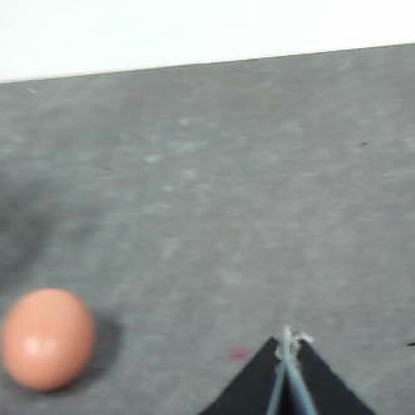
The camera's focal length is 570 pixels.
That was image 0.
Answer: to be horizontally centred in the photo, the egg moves right.
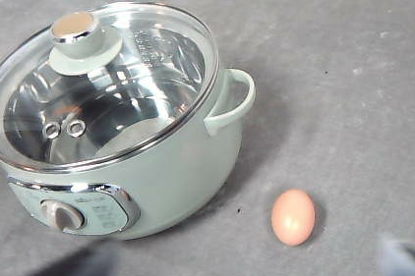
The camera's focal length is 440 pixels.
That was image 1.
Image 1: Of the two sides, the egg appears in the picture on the right.
